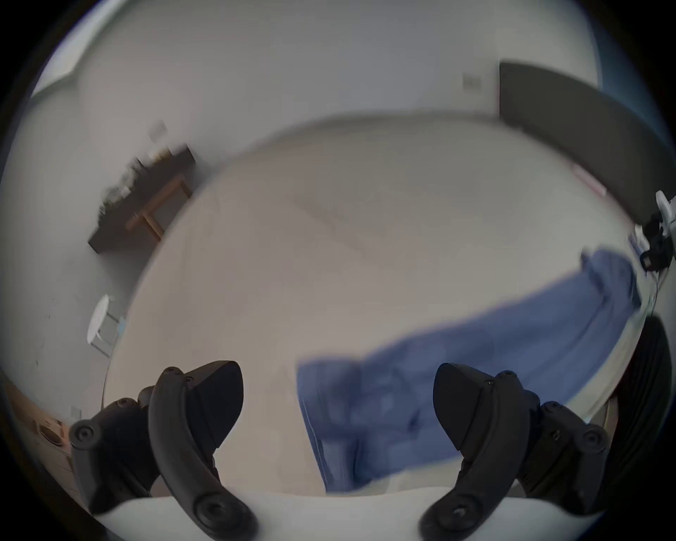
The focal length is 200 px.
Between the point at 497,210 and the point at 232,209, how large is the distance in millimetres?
681

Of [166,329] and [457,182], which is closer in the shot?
[166,329]

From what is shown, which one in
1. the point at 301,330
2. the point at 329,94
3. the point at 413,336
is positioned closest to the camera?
the point at 413,336

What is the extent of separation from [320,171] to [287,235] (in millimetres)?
282

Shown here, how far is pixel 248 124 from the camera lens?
96.5cm

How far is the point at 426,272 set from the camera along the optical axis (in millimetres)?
266

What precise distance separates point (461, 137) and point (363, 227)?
706mm

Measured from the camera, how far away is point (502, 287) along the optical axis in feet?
0.728

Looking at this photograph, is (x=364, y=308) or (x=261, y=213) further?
(x=261, y=213)

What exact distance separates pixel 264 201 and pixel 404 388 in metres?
0.522

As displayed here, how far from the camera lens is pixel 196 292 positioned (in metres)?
0.341

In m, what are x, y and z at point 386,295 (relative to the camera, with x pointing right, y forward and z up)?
(0.063, 0.259, -0.032)

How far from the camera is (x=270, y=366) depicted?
228mm

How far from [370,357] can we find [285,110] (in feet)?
4.426

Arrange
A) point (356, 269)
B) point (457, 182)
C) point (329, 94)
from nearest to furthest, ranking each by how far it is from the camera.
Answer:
point (356, 269)
point (457, 182)
point (329, 94)

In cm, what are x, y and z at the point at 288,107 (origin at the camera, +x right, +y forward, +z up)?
(-30.6, 92.2, 99.6)

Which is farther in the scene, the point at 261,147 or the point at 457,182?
the point at 261,147

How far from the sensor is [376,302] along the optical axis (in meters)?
0.256

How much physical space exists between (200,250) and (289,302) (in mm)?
334

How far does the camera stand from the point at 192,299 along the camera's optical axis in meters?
0.332

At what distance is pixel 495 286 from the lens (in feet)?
0.741

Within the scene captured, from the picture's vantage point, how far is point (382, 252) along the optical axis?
0.304 m

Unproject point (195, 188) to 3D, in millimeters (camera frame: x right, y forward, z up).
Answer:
(-1114, 1220, 651)
